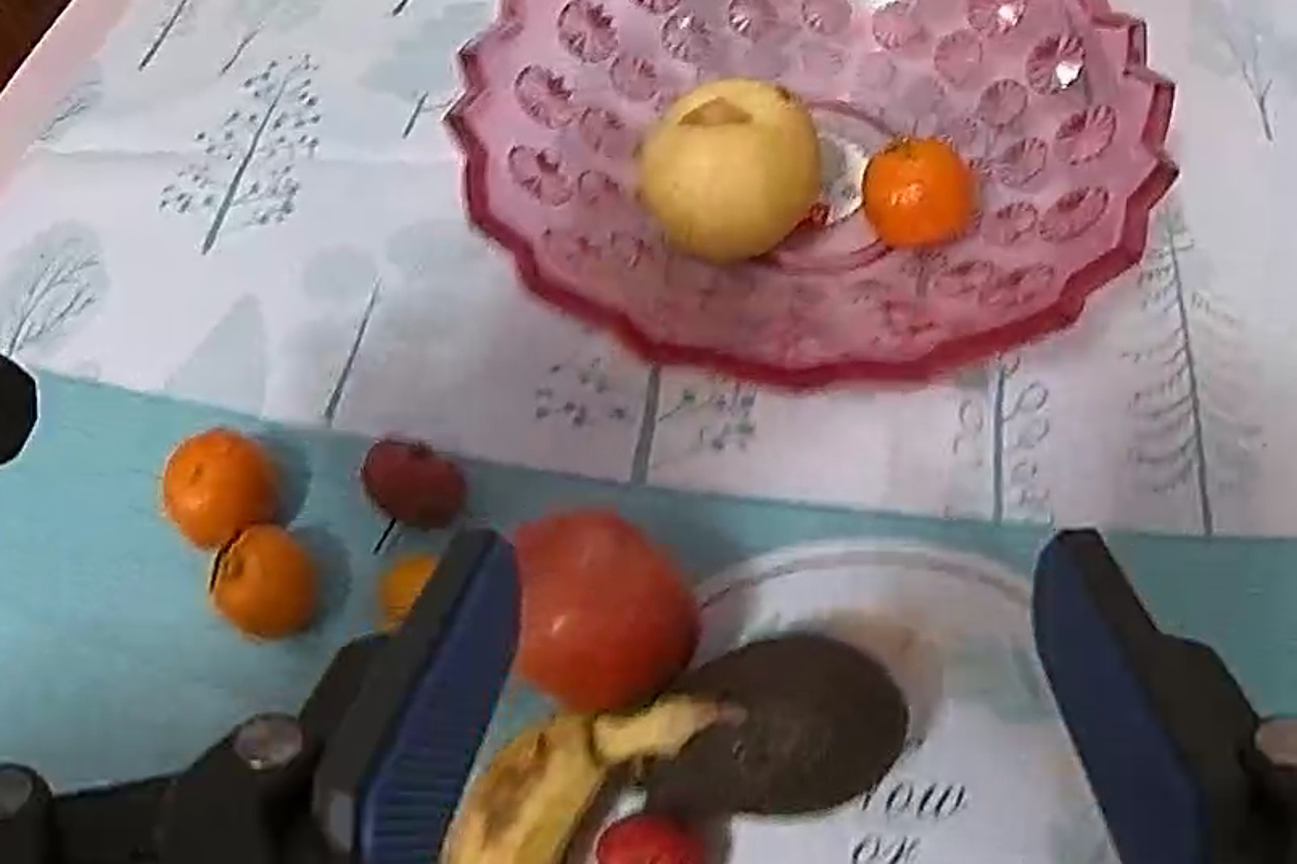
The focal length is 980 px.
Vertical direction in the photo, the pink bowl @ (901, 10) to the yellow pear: down.
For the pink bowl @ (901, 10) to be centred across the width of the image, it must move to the left.
